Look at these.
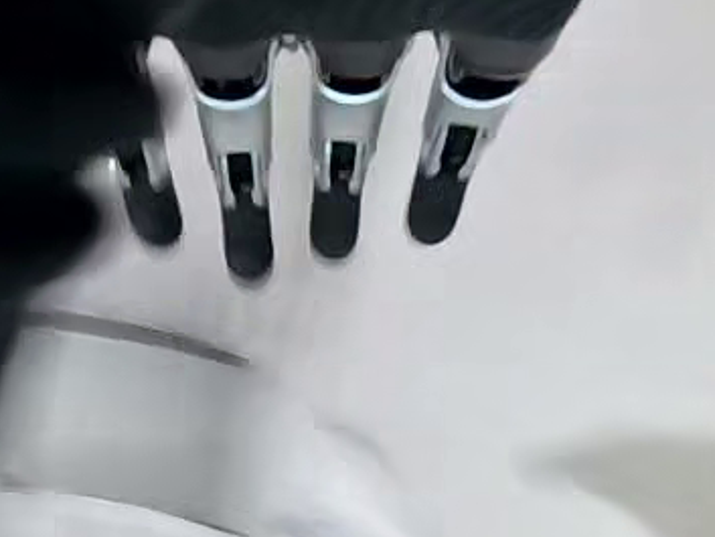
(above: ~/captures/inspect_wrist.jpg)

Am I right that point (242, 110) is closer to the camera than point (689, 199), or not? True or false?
true

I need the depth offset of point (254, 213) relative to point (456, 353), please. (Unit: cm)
-27 centimeters

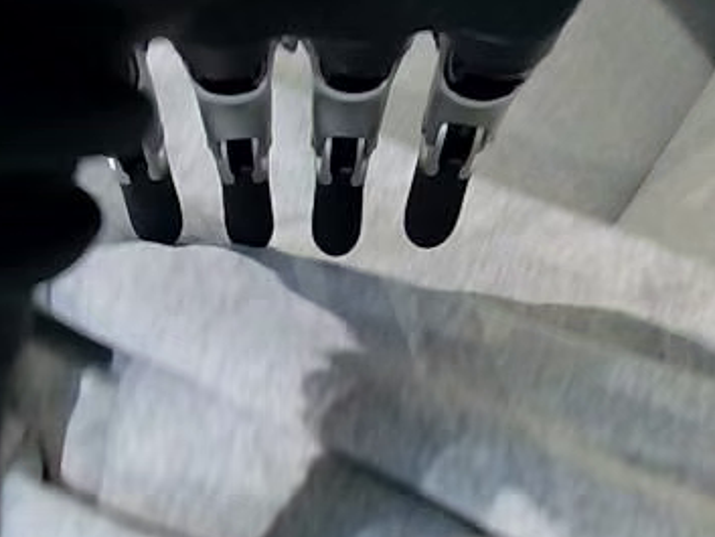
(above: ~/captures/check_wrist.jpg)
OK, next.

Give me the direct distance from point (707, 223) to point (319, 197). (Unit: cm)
26 centimeters

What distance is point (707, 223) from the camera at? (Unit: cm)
35 centimeters

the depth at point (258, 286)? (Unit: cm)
16 centimeters

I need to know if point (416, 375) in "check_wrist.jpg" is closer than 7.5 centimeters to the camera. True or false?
false

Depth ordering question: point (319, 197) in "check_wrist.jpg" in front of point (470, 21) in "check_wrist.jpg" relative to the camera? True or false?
false

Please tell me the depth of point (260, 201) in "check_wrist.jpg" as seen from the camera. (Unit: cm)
16 centimeters

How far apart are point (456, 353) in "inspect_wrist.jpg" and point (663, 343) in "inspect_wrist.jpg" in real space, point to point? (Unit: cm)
12 centimeters

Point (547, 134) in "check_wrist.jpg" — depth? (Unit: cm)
42 centimeters

